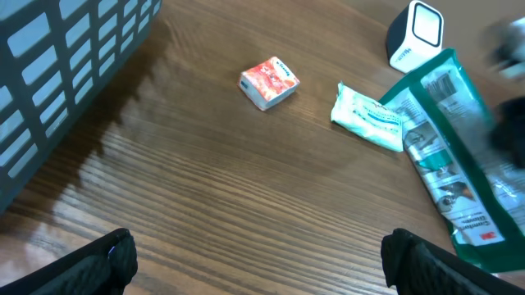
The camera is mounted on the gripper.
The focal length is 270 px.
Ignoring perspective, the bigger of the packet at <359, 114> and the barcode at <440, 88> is the packet.
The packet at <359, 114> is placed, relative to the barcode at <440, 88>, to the left in this shot.
